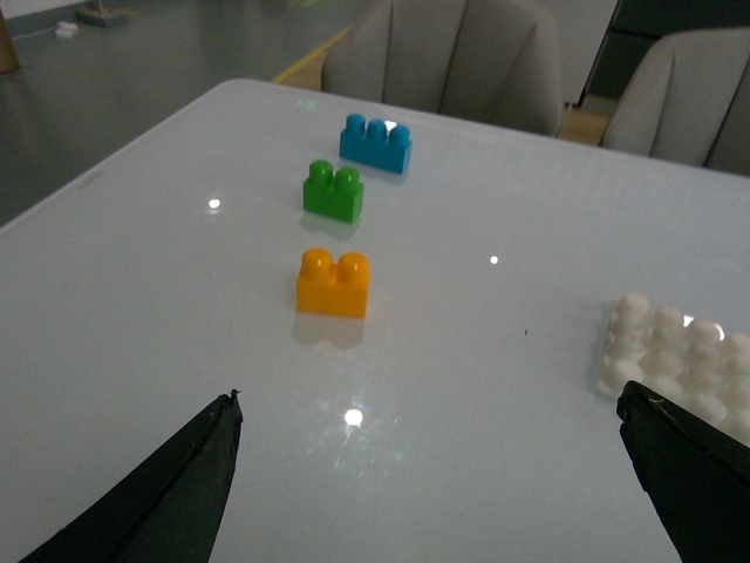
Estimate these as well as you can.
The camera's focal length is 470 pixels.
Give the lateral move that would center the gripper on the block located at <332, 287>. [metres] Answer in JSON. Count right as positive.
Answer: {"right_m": -0.045}
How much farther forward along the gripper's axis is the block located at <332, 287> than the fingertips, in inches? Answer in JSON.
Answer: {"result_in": 10.9}
